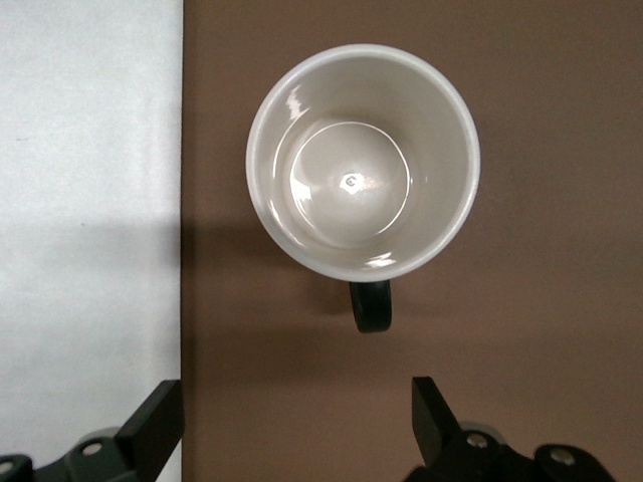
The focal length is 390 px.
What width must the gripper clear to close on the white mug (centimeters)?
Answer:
That'd be about 9.5 cm.
